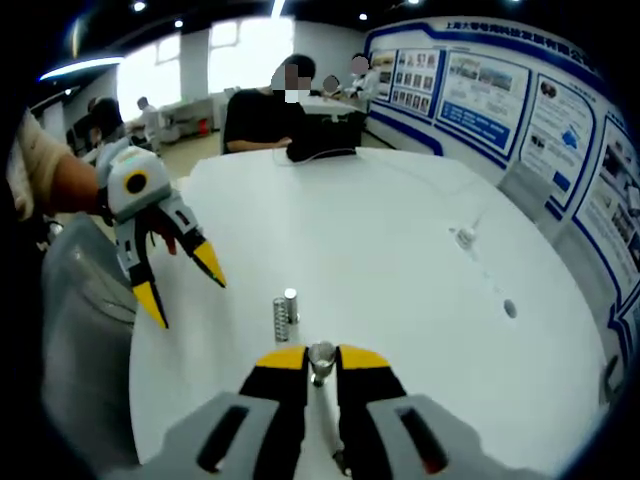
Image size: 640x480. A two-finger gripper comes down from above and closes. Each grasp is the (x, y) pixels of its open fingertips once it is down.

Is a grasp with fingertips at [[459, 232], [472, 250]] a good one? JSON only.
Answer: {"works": true}

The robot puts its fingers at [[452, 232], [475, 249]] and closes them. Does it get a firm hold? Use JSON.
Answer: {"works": true}

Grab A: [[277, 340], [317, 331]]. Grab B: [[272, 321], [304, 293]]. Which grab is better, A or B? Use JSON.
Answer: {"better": "B", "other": "misses"}

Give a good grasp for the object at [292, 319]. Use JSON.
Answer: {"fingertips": [[265, 314], [315, 301]]}

